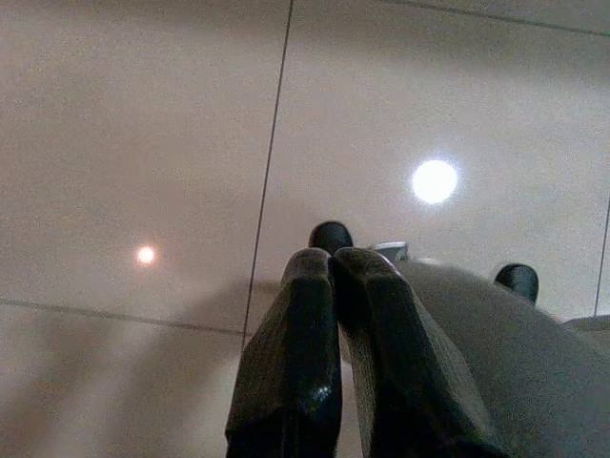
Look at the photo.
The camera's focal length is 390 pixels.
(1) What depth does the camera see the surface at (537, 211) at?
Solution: 60.8cm
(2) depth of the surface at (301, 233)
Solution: 59.7cm
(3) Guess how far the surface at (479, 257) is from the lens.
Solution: 60.6cm
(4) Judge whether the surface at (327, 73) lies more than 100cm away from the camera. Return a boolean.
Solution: false
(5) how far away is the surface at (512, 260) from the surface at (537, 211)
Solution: 8.9cm
